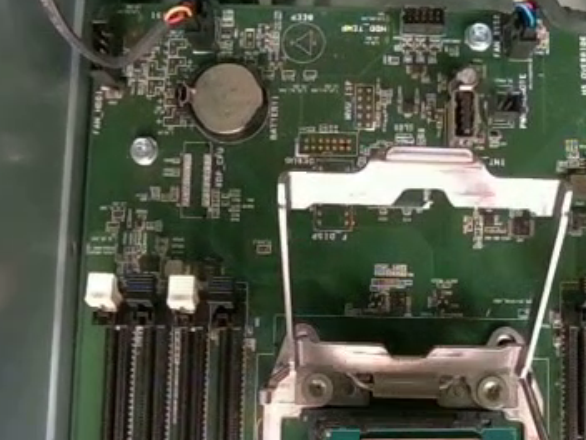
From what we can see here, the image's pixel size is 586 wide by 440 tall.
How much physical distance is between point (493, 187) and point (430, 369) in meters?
0.06

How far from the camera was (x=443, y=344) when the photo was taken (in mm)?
176

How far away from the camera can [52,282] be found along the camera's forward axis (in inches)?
7.17

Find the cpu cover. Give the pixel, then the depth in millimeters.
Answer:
(422,182), 132 millimeters

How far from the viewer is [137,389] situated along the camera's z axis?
181mm

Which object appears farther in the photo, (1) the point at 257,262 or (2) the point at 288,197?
(1) the point at 257,262

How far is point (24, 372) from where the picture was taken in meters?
0.17

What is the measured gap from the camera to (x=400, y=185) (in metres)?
0.13

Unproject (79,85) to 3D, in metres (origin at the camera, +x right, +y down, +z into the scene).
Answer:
(-0.059, -0.037, 0.194)

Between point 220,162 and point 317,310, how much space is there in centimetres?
5.0

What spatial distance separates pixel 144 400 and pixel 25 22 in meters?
0.10

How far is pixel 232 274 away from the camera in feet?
0.61

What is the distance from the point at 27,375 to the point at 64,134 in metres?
0.07

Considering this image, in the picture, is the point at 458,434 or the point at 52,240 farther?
the point at 52,240

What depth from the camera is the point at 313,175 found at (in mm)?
134

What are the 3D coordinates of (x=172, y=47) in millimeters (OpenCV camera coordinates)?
(-34, -50, 197)

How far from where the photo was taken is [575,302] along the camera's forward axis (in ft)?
0.55

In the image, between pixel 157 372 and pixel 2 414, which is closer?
pixel 2 414
